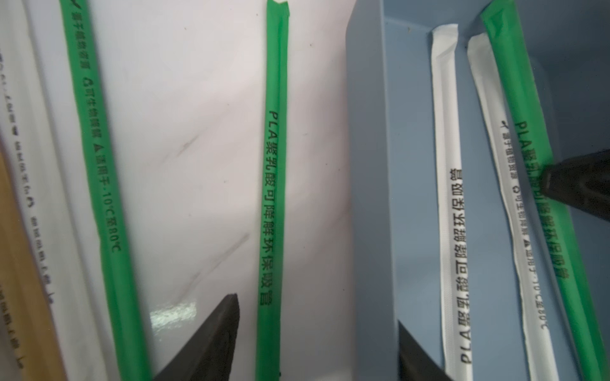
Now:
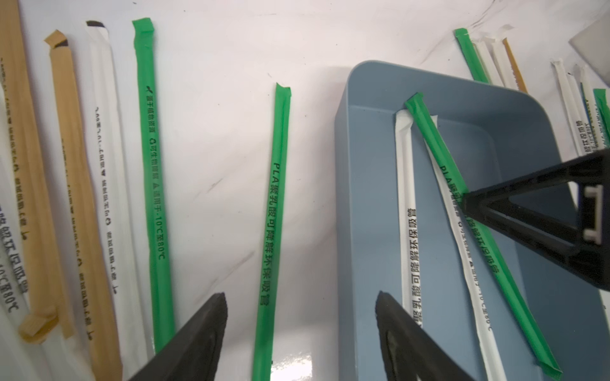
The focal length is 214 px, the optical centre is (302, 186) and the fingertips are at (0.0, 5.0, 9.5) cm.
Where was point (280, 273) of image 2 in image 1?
[285, 261]
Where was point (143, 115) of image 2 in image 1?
[70, 43]
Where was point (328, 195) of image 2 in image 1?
[345, 155]
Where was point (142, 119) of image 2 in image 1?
[70, 48]
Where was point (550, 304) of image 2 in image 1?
out of view
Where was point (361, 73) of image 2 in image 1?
out of view
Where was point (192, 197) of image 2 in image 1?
[156, 162]
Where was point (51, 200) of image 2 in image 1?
out of view
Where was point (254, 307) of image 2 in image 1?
[253, 308]
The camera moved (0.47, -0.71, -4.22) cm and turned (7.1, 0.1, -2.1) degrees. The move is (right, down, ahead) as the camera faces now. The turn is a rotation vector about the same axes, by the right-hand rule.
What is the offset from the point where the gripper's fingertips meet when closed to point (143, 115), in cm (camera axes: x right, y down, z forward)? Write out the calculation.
In image 1: (70, 43)
Lens distortion: small
With the camera's turn undone = (70, 43) rotated by (-7.1, -0.1, 2.1) degrees = (90, 71)
Shift in x = 90 - 143 = -53 px
Pixels from centre = 90 - 302 = -212 px
Depth = (focal length * move right - pixels from centre * move ahead) / shift = (214 * 0.47 - (-212) * (-4.22)) / (-53) = (100.58 - 894.64) / (-53) = -794.06 / (-53) = 15.0 cm
Right of the camera ~ -11.2 cm
Down from the camera ~ -4.7 cm
Offset = (right, down, depth) - fingertips = (-11.2, -4.7, 15.0) - (0.0, 5.0, 9.5) = (-11.2, -9.7, 5.5) cm
Between the fingers? no
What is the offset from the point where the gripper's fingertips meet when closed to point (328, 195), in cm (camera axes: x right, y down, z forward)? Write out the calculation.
In image 1: (345, 155)
Lens distortion: small
With the camera's turn undone = (345, 155) rotated by (-7.1, -0.1, 2.1) degrees = (345, 183)
Shift in x = 345 - 328 = 17 px
Pixels from centre = 345 - 302 = 43 px
Depth = (focal length * move right - pixels from centre * move ahead) / shift = (214 * 0.47 - 43 * (-4.22)) / 17 = (100.58 - (-181.46)) / 17 = 282.04 / 17 = 16.6 cm
Right of the camera = (x - centre x) * depth / focal length = (328 - 302) * 16.6 / 214 = 2.0 cm
Down from the camera = (y - centre y) * depth / focal length = (195 - 186) * 16.6 / 214 = 0.7 cm
Offset = (right, down, depth) - fingertips = (2.0, 0.7, 16.6) - (0.0, 5.0, 9.5) = (2.0, -4.3, 7.1) cm
Between the fingers? no
